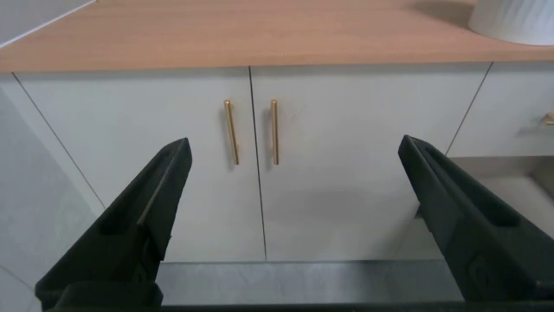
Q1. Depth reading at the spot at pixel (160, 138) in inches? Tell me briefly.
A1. That's 20.6 inches.

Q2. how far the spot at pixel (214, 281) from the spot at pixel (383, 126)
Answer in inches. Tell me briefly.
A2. Close to 28.5 inches.

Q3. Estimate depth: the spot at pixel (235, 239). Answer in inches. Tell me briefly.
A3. Estimated at 29.8 inches.

